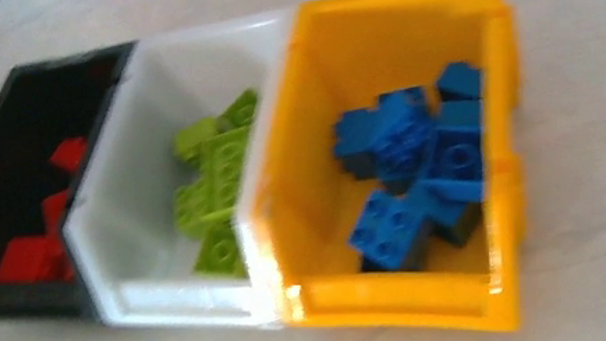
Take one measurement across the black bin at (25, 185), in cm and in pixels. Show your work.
True size ≈ 17.9 cm
Endpoints: (4, 317), (45, 63)
Apparent size = √((45 − 4)² + (317 − 63)²) = 257 px
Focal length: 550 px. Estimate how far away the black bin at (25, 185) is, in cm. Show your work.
Depth = focal length × true size ÷ apparent size = 550 × 17.9 ÷ 257 = 38.3 cm
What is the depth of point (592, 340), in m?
0.260
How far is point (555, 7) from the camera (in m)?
0.358
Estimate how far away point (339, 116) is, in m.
0.342
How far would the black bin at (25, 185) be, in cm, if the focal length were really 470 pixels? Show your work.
Depth = focal length × true size ÷ apparent size = 470 × 17.9 ÷ 257 = 32.7 cm
